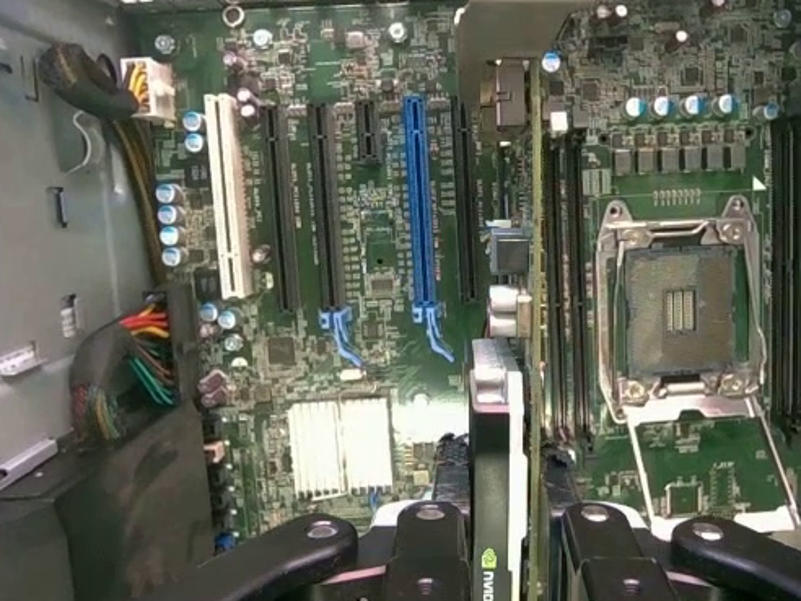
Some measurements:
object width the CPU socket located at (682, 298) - 7.5 centimetres
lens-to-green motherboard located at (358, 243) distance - 28.5 centimetres
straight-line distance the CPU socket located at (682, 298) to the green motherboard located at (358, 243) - 14.9 centimetres
